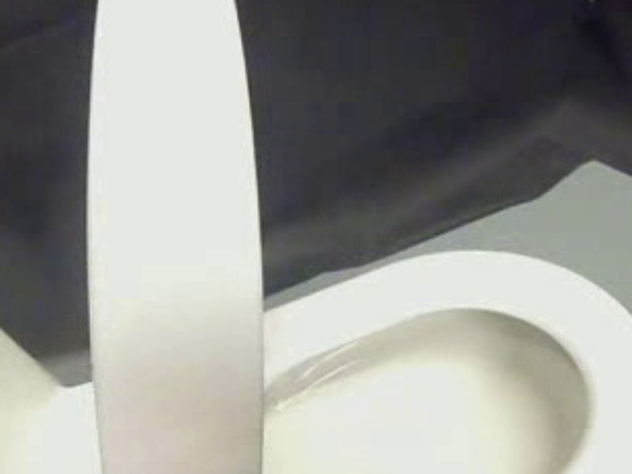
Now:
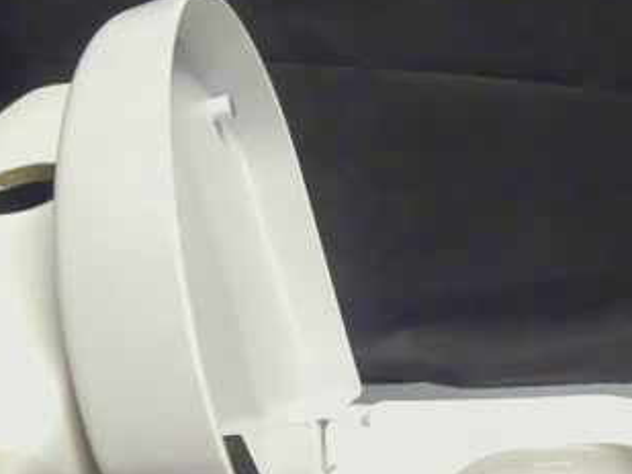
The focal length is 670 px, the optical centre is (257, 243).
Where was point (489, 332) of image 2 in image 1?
[364, 205]
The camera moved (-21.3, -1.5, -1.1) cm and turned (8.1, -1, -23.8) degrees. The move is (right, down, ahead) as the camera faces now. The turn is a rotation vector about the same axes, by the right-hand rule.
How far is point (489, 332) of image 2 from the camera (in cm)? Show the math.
Same point in image 1: (364, 205)
Lens distortion: too large to triangulate
Depth by eye ≈ 105.9 cm
